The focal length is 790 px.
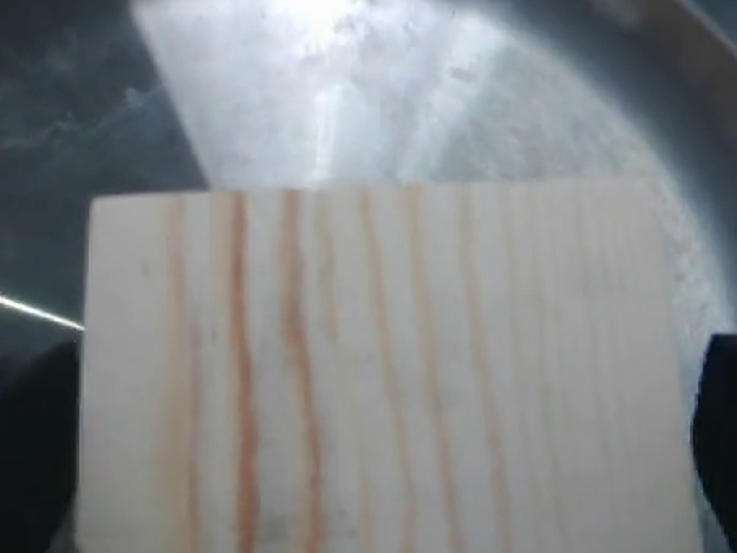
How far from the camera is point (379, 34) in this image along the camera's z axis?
0.642 feet

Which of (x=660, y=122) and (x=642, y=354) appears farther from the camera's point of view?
(x=660, y=122)

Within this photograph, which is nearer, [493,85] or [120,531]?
[120,531]

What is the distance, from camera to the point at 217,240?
10.7cm

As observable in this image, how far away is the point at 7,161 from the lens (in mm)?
188

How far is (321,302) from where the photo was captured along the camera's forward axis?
0.105 meters

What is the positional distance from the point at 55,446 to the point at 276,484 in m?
0.029

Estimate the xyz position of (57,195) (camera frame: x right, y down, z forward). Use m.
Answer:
(-0.072, -0.019, 0.187)

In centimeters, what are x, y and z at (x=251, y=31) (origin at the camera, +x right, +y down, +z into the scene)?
(-2.9, -6.1, 19.5)

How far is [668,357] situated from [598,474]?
0.059ft

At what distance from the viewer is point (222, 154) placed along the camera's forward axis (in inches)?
7.51

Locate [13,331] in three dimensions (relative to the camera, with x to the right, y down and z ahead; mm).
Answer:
(-79, 12, 181)

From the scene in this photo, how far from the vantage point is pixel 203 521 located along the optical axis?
3.95 inches

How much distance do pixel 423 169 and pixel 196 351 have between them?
3.98 inches

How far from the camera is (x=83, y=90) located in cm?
19.1

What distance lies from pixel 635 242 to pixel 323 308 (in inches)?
1.71

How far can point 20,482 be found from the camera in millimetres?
97

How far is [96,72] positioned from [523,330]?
0.443 ft

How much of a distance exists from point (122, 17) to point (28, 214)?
0.053 m

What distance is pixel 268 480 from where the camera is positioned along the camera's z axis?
101 mm

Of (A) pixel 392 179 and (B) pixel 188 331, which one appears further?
(A) pixel 392 179
